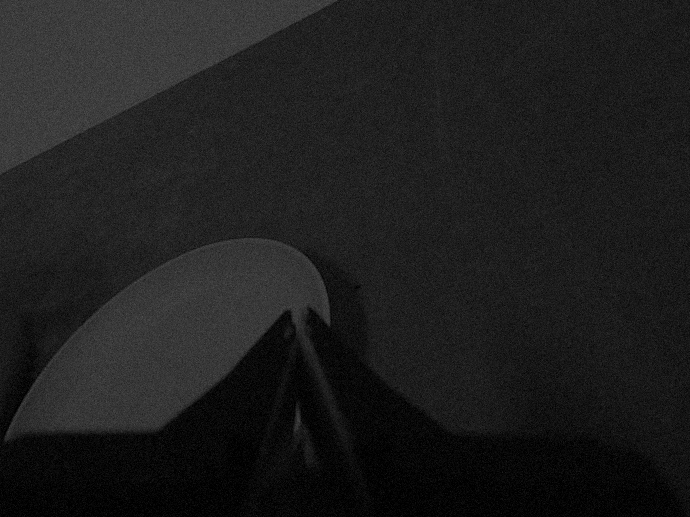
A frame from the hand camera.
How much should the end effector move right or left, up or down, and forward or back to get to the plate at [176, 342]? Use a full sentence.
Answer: Relative to the jaws and in their own frame, the plate at [176, 342] is 7.4 centimetres to the left, 12.4 centimetres down and 17.7 centimetres forward.
